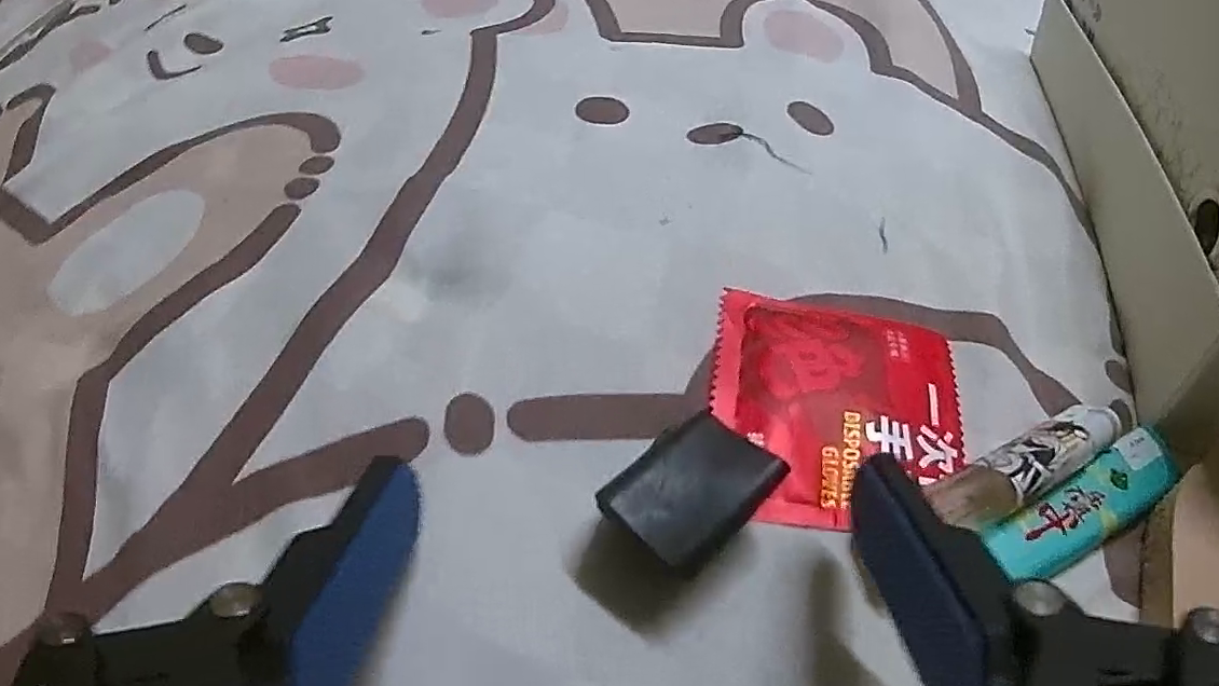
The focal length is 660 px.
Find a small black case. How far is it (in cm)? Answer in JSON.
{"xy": [690, 496], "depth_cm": 11.3}
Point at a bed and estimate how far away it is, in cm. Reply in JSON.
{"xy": [313, 219], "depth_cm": 18.5}
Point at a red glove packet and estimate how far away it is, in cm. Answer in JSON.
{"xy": [820, 402], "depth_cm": 14.8}
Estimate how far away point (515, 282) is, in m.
0.17
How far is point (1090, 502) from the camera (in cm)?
12.4
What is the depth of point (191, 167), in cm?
20.0
